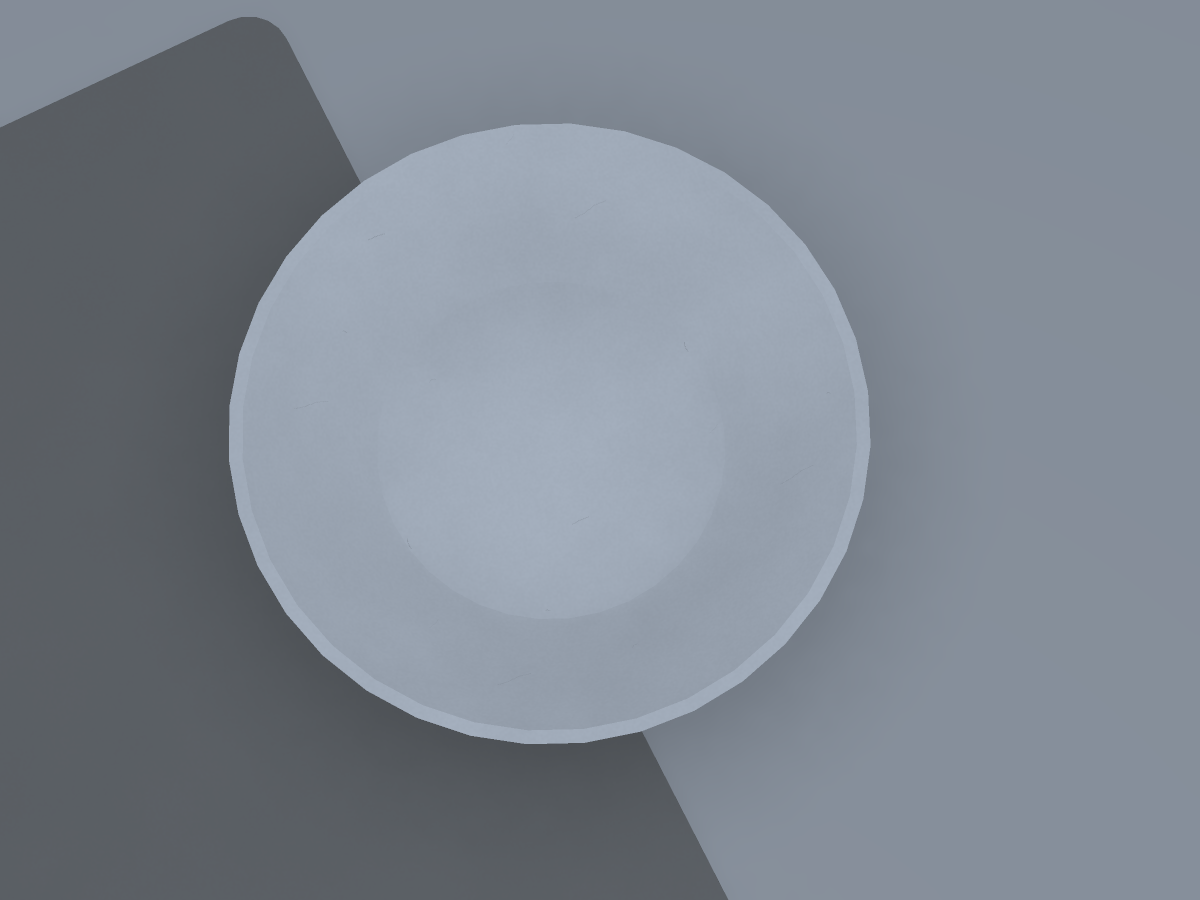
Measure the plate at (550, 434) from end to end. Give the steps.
Physical span ≈ 14.0 cm
Opposite edges: (229, 434), (869, 434)
Apparent span = 869 - 229 = 640 px
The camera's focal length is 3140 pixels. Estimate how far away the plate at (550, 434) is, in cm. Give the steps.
Distance = focal length · physical span / apparent span = 3140 · 14.0 / 640 = 68.7 cm
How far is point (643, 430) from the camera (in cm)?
70.7
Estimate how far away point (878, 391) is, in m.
0.71
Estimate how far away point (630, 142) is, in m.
0.70
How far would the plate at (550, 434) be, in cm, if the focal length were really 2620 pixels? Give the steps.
Distance = focal length · physical span / apparent span = 2620 · 14.0 / 640 = 57.3 cm
